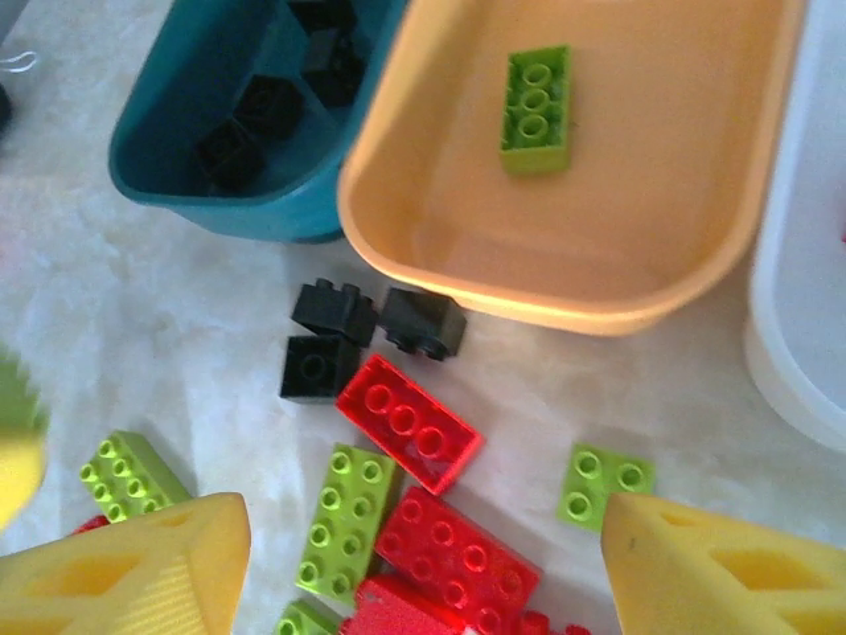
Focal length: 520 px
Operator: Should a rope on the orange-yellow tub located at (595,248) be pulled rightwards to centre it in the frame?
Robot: no
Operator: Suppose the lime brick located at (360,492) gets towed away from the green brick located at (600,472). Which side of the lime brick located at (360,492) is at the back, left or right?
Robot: right
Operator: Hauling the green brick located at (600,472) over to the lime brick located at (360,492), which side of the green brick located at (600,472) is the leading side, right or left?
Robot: left
